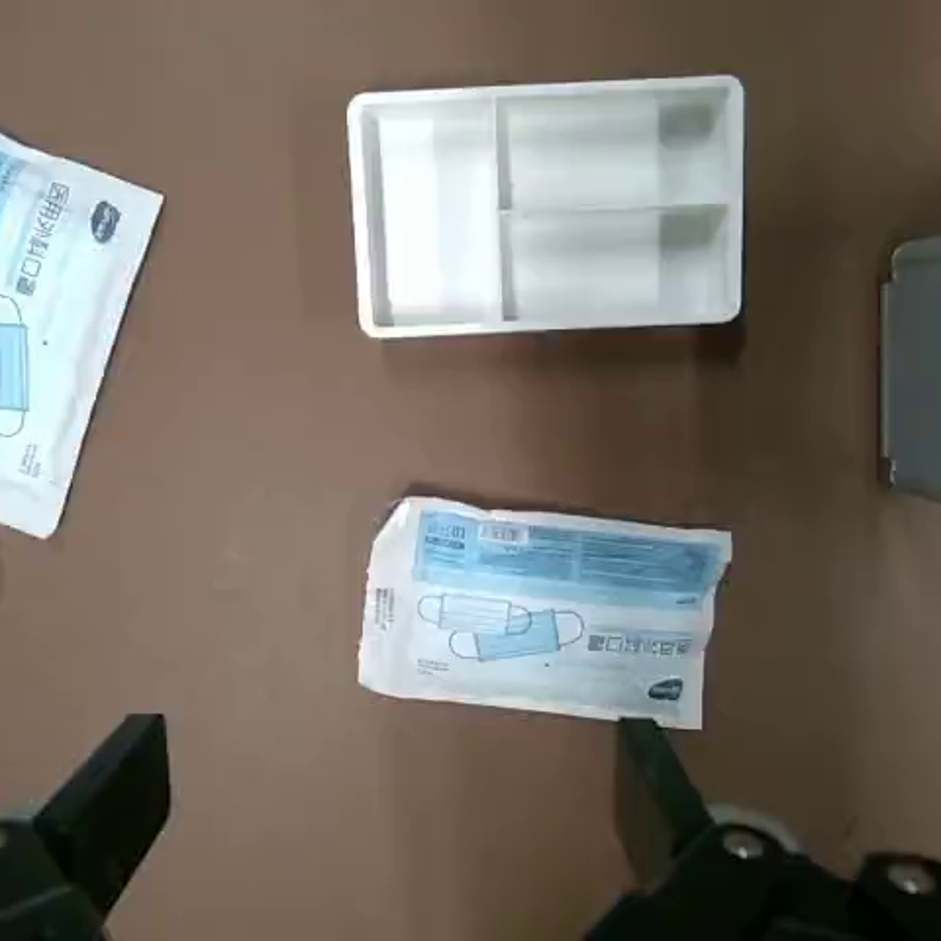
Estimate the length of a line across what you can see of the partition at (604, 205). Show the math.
True size ≈ 23.6 cm
Edges: (353, 216), (743, 199)
Size in the image = √((743 − 353)² + (216 − 199)²) = 390 px
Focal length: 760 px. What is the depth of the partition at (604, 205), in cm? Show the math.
Depth = focal length × true size ÷ size in the image = 760 × 23.6 ÷ 390 = 46.0 cm
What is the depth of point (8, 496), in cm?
51.8
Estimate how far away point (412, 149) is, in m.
0.48
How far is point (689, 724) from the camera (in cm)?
53.9
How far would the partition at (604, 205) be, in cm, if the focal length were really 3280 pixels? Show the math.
Depth = focal length × true size ÷ size in the image = 3280 × 23.6 ÷ 390 = 198.5 cm
